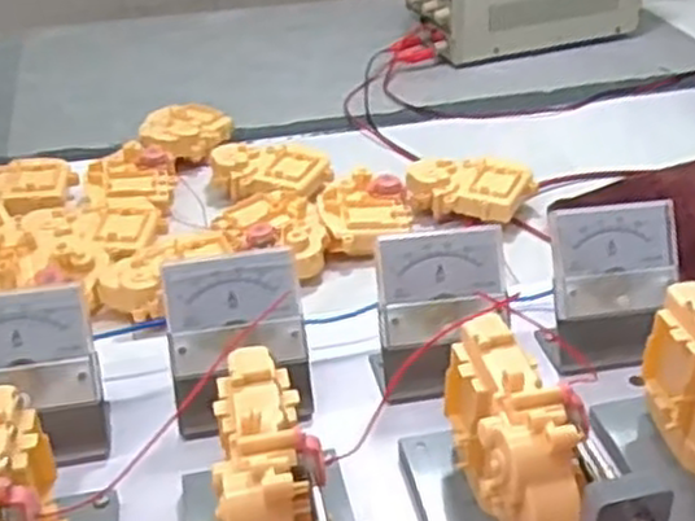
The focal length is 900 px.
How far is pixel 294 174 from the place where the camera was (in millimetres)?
741

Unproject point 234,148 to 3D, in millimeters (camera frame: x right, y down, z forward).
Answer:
(-96, -95, 761)

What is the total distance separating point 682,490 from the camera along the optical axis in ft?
1.270

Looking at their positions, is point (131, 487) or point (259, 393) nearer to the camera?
point (259, 393)

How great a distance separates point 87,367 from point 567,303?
23.4cm

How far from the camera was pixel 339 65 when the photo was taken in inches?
41.22

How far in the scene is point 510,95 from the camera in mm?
951

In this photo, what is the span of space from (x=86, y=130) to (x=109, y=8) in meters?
1.505

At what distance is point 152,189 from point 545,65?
0.516m

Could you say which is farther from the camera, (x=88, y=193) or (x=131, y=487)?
(x=88, y=193)

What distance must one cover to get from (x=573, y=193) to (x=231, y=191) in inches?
11.10

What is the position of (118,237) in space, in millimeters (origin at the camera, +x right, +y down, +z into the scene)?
(-167, -17, 661)

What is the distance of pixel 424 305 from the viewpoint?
17.30 inches

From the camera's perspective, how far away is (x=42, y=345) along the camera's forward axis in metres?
0.407

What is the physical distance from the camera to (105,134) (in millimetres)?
885

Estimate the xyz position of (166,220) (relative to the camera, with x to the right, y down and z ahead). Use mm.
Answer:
(-140, -31, 698)

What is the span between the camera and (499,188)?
71.1 centimetres

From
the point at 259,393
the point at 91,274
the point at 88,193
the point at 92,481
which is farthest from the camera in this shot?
the point at 88,193

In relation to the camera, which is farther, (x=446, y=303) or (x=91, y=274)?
(x=91, y=274)

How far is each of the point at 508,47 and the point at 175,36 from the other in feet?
1.289

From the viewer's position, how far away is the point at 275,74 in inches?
40.54

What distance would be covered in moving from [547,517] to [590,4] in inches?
33.82

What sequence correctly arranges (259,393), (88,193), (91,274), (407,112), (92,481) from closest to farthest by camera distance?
1. (259,393)
2. (92,481)
3. (91,274)
4. (88,193)
5. (407,112)
